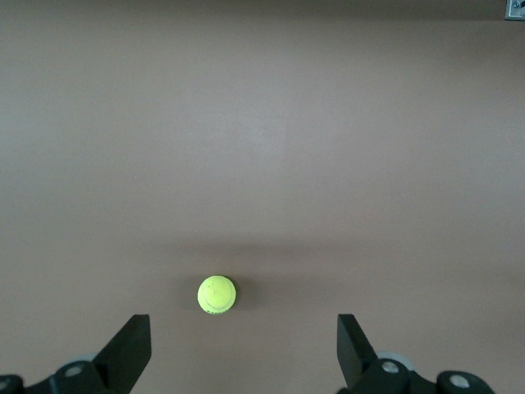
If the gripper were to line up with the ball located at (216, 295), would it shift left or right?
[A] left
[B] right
[A] left
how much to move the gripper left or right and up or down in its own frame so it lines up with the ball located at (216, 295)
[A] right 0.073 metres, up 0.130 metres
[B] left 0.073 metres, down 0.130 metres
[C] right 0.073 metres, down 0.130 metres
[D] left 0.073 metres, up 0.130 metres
[B] left 0.073 metres, down 0.130 metres
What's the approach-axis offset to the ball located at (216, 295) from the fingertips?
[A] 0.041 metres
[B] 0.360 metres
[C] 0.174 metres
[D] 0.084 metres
[B] 0.360 metres
